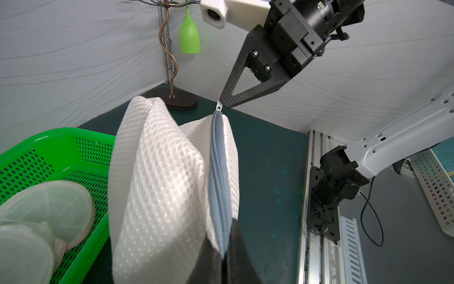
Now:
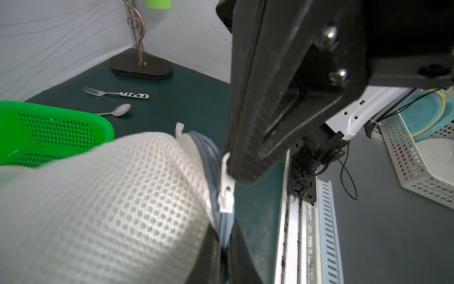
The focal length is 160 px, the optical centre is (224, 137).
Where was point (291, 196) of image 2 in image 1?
[312, 232]
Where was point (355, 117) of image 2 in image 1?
[373, 151]
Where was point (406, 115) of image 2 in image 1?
[439, 152]
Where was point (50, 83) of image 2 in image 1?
[98, 112]
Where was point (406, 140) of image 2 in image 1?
[442, 178]
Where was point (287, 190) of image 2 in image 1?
[307, 224]
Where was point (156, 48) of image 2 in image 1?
[184, 83]
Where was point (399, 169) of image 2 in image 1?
[438, 212]
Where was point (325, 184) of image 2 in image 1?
[350, 221]
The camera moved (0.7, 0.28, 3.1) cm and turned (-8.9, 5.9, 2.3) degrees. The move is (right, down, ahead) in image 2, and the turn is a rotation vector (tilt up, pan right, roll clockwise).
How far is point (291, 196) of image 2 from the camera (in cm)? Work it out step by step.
Same point in image 1: (312, 232)
Lens distortion: small, but non-square pixels can throw off triangulation
Depth ≈ 39.3 cm
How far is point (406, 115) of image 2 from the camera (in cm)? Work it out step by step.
Same point in image 1: (439, 152)
Lens distortion: small
Without the rotation = (439, 152) rotated by (8.9, -5.9, -2.3) degrees = (398, 119)
Shift in x = 398 - 406 = -8 px, too small to triangulate
Depth ≈ 53.4 cm
